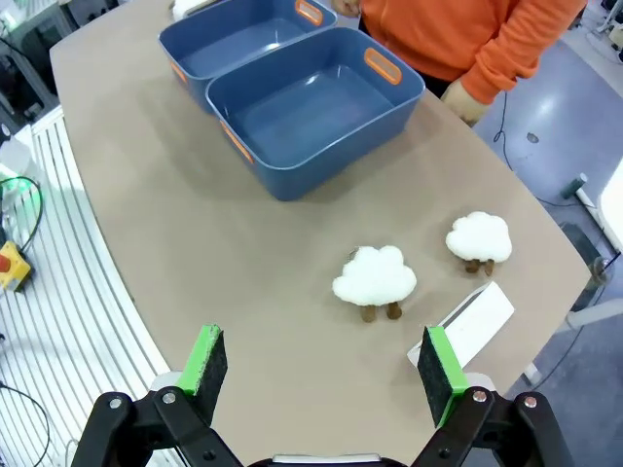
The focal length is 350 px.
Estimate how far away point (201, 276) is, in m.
0.453
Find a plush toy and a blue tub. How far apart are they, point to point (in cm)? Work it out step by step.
Plush toy: at (375, 279), depth ≈ 42.1 cm
Blue tub: at (308, 107), depth ≈ 55.4 cm
Difference in the image plane ≈ 27.9 cm
Depth difference = 55.4 - 42.1 = 13.3 cm
Straight-line distance = sqrt(difference in the image plane^2 + depth difference^2) = sqrt(27.9^2 + 13.3^2) = 30.9 cm
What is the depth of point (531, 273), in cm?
46.9
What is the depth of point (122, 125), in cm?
54.5
